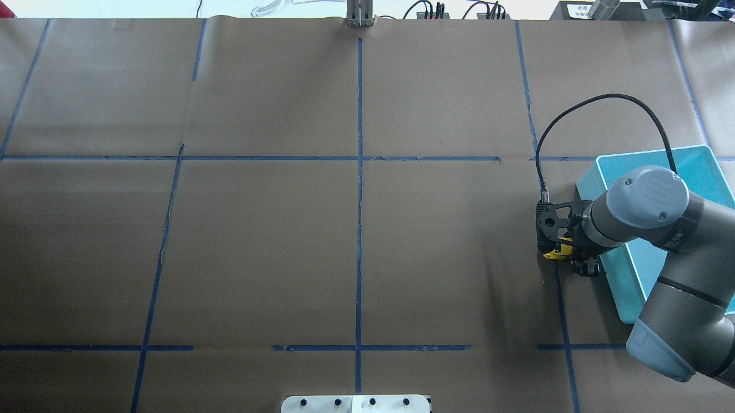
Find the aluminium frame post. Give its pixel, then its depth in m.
(359, 14), 0.992 m
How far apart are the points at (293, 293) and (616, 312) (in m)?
0.633
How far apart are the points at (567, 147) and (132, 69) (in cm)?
104.8
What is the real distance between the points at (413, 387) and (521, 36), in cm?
87.5
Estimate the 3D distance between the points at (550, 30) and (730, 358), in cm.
84.7
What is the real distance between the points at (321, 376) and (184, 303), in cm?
30.4
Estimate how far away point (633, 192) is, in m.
0.470
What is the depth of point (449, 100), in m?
0.955
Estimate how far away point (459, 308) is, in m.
0.786
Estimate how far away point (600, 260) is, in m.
0.809
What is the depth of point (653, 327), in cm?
50.1
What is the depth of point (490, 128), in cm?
92.9
